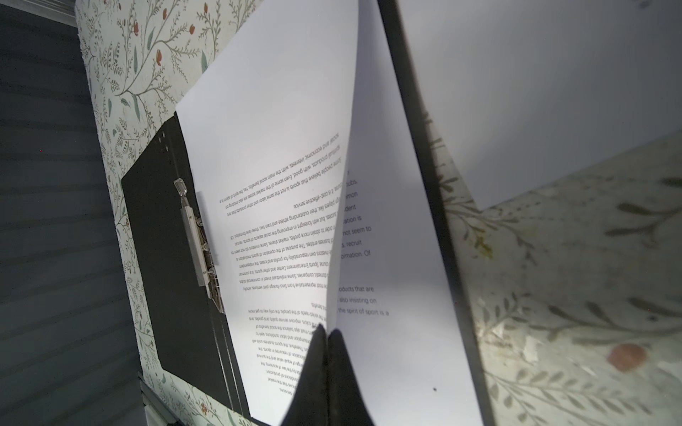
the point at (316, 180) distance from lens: 150 mm
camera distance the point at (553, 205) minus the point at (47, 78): -373 mm
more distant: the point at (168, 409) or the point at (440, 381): the point at (168, 409)
